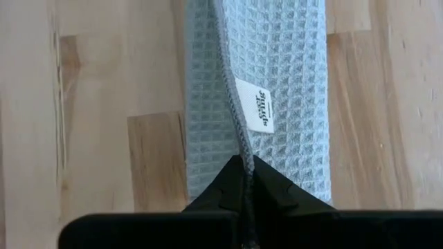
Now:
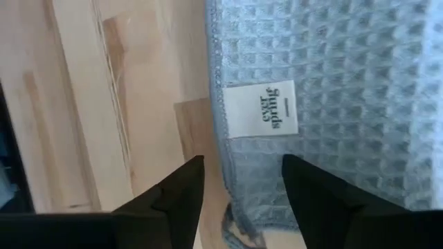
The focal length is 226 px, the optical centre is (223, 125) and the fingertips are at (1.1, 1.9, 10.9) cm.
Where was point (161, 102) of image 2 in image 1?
[113, 116]
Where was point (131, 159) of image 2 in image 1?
[67, 171]
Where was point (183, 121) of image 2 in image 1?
[135, 133]
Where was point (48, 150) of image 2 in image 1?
out of view
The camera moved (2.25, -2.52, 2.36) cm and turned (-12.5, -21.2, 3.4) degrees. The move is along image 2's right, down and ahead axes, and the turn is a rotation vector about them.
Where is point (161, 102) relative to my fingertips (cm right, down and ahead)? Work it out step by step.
In image 1: (113, 116)
Lens distortion: small
With the camera's turn undone = (113, 116) rotated by (12.5, 21.2, -3.4) degrees = (201, 72)
Disparity in x = 201 - 161 = 40 px
Pixels from centre = 201 - 223 = -22 px
Depth = (focal length × move right - pixels from centre × move ahead) / disparity = (226 × 2.25 - (-22) × 2.36) / 40 = (508.5 - (-51.92)) / 40 = 560.42 / 40 = 14.0 cm
Right of the camera = (x - centre x) × depth / focal length = (161 - 223) × 14.0 / 226 = -3.8 cm
Down from the camera = (y - centre y) × depth / focal length = (102 - 125) × 14.0 / 226 = -1.4 cm
Offset = (right, down, depth) - fingertips = (-3.8, -1.4, 14.0) - (1.1, 1.9, 10.9) = (-4.9, -3.3, 3.1) cm
Between the fingers? no
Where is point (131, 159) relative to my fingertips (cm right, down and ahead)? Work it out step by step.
In image 1: (67, 171)
Lens distortion: small
With the camera's turn undone = (67, 171) rotated by (12.5, 21.2, -3.4) degrees = (172, 123)
Disparity in x = 172 - 131 = 41 px
Pixels from centre = 172 - 223 = -51 px
Depth = (focal length × move right - pixels from centre × move ahead) / disparity = (226 × 2.25 - (-51) × 2.36) / 41 = (508.5 - (-120.36)) / 41 = 628.86 / 41 = 15.3 cm
Right of the camera = (x - centre x) × depth / focal length = (131 - 223) × 15.3 / 226 = -6.2 cm
Down from the camera = (y - centre y) × depth / focal length = (159 - 125) × 15.3 / 226 = 2.3 cm
Offset = (right, down, depth) - fingertips = (-6.2, 2.3, 15.3) - (1.1, 1.9, 10.9) = (-7.3, 0.4, 4.4) cm
Between the fingers? no
